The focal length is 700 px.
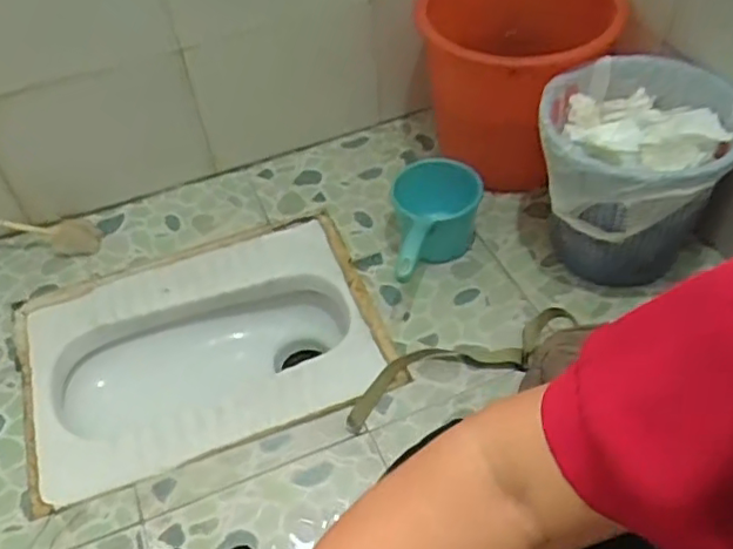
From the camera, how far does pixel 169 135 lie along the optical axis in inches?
49.34

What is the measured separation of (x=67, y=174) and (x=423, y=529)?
119.0cm

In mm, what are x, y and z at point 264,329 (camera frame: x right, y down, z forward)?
(-173, 93, 1198)

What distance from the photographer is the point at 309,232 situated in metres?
1.176

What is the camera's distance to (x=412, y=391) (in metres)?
0.959

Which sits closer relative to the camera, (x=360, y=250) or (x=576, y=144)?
(x=576, y=144)

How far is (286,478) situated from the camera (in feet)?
2.899

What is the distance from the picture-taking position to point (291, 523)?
84.4cm

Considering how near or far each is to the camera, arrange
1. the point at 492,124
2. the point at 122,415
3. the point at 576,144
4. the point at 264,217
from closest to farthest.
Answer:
the point at 576,144
the point at 122,415
the point at 492,124
the point at 264,217

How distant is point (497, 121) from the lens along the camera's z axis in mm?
1098

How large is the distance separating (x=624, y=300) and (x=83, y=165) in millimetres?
967

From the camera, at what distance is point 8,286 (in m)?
1.163

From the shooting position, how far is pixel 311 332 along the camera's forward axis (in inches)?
47.53

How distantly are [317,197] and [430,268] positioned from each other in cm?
26.0

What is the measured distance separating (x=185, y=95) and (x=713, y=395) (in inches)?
43.05

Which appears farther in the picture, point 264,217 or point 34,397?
point 264,217

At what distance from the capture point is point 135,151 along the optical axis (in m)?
1.278

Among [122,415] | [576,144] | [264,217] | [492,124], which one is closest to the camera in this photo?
[576,144]

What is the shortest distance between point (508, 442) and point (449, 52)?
803 mm

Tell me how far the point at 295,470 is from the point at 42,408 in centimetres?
38.7

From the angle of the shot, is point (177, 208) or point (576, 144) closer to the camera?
point (576, 144)

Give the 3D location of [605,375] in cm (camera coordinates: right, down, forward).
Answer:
(9.7, 4.1, 28.6)

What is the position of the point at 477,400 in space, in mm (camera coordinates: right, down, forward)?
(149, 170, 945)
